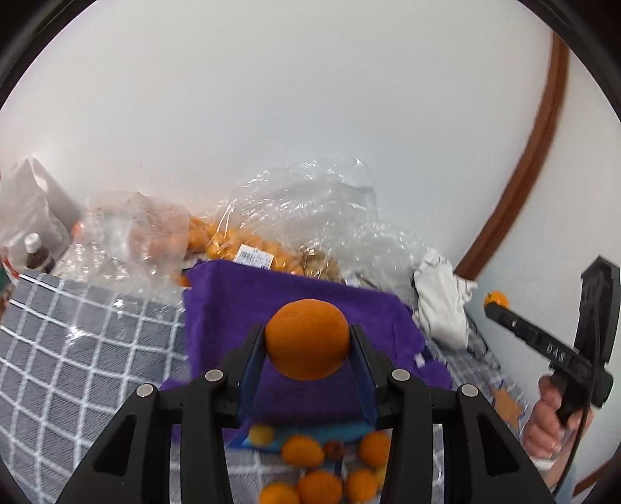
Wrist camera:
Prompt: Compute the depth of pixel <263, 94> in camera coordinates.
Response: approximately 300mm

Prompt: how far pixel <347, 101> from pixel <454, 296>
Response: approximately 419mm

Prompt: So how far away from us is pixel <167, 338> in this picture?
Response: approximately 220mm

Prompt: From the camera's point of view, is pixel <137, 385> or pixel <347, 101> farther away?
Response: pixel <347, 101>

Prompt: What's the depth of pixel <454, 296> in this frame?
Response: approximately 417mm

